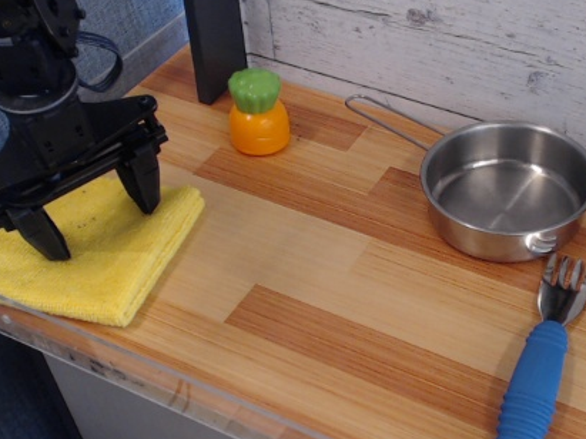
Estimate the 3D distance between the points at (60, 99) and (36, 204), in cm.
7.0
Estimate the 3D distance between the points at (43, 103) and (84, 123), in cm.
3.2
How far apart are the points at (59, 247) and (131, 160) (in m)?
0.063
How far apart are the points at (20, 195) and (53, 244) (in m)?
0.037
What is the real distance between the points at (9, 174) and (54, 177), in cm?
2.6
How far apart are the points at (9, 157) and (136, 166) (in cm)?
6.1
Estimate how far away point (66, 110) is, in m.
0.407
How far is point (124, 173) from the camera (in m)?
0.491
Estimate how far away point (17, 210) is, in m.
0.430
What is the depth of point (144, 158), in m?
0.459
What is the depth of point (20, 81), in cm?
38.2
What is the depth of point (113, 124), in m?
0.442
